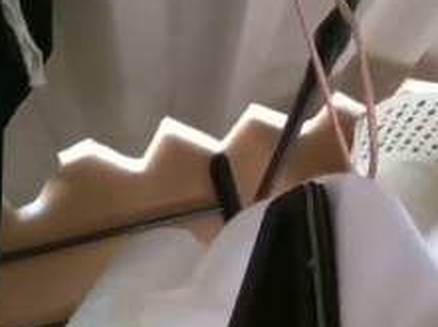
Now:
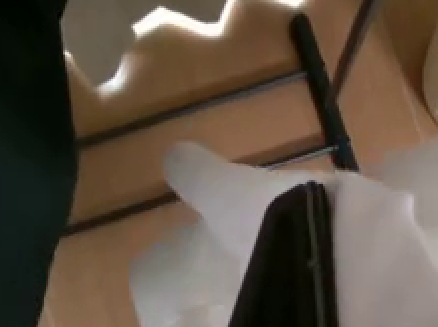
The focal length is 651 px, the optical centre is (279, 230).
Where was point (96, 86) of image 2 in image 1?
[16, 208]
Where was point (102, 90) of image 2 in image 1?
[21, 212]
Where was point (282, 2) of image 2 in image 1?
[204, 146]
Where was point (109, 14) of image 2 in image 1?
[40, 142]
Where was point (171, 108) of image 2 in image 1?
[89, 234]
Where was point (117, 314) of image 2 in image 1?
out of view
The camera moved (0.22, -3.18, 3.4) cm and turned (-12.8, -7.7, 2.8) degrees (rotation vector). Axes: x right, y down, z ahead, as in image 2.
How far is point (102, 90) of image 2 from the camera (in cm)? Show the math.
Match in image 1: (21, 212)
Lens distortion: small
With the camera's turn undone = (21, 212) rotated by (12.8, 7.7, -2.8) degrees = (108, 78)
Parallax in y = 78 - 90 = -12 px
Pixels from centre = 78 - 230 = -152 px
Depth = (focal length * move down - pixels from centre * move ahead) / parallax = (651 * (-3.18) - (-152) * 3.4) / (-12) = (-2070.18 - (-516.8)) / (-12) = -1553.38 / (-12) = 129.4 cm
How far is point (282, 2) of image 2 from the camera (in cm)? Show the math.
Match in image 1: (204, 146)
Lens distortion: small
With the camera's turn undone = (204, 146) rotated by (12.8, 7.7, -2.8) degrees = (283, -6)
Parallax in y = -6 - 2 = -8 px, too small to triangulate
Estimated depth: about 133.0 cm
